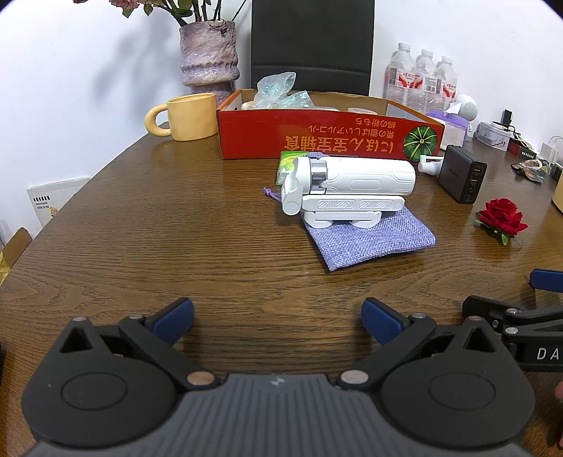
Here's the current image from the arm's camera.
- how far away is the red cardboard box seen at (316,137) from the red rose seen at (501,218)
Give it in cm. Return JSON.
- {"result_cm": 24.5}
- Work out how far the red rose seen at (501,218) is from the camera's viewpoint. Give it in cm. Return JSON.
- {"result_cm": 20.0}
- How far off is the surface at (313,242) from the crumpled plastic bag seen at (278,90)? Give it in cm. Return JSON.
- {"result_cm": 27.3}
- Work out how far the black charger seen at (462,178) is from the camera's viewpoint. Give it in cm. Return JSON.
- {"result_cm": 25.2}
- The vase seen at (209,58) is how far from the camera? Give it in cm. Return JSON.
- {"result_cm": 42.8}
